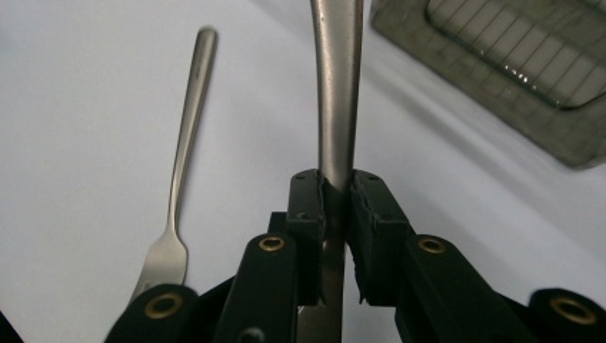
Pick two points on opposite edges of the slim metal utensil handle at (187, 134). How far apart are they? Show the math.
Physical size ≈ 12.7 cm
Edge pixels: (169, 227), (209, 28)
Size in the image = √((209 - 169)² + (227 - 28)²) = 203 px
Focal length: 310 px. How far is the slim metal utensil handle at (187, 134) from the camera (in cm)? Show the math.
Distance = focal length × physical size / size in the image = 310 × 12.7 / 203 = 19.4 cm
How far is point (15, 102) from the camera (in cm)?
19.9
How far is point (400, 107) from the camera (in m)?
0.18
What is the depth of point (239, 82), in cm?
19.0
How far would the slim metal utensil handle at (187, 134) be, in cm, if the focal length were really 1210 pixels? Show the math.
Distance = focal length × physical size / size in the image = 1210 × 12.7 / 203 = 75.7 cm
